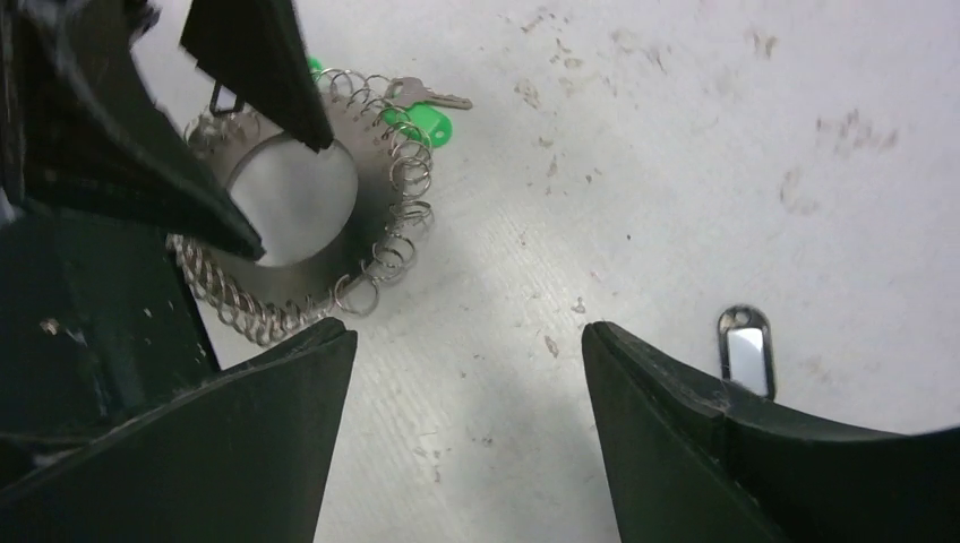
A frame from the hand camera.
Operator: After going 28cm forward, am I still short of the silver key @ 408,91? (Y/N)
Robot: N
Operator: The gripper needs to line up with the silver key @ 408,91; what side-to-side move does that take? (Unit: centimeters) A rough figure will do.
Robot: 4cm left
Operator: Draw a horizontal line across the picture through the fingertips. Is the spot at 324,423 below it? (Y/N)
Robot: Y
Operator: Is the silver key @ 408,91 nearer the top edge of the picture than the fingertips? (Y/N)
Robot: Y
